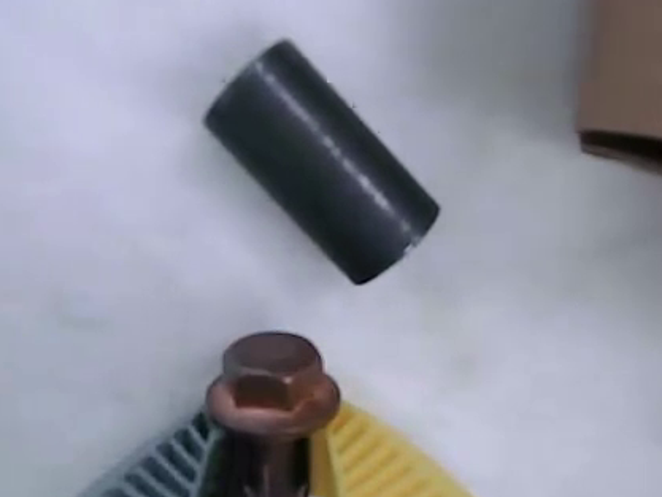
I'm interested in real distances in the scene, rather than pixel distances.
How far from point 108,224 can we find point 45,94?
0.086 ft

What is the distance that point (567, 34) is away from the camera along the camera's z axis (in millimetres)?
129

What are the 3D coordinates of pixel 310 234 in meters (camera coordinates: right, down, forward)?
(-0.003, -0.002, 0.121)

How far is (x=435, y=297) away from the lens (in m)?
0.14

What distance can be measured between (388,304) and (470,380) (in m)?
0.02

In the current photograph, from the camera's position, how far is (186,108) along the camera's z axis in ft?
0.43

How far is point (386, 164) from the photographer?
0.12 metres

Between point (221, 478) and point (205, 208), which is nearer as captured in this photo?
point (221, 478)

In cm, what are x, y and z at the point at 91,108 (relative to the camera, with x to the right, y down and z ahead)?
(-4.4, -2.6, 13.2)

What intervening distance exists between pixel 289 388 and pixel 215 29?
6.5 centimetres

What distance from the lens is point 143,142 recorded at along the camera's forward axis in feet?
0.44

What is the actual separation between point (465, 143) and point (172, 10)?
0.06 m

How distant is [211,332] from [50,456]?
4.4 cm

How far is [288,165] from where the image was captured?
4.56 inches

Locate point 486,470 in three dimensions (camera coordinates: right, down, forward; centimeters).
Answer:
(3.1, 4.4, 14.2)

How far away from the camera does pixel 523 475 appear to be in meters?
0.14

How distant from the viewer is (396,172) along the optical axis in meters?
0.12

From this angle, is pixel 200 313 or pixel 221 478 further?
pixel 200 313

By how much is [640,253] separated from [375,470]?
0.07m

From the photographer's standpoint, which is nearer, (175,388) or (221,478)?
(221,478)

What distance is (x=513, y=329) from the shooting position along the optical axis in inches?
5.42
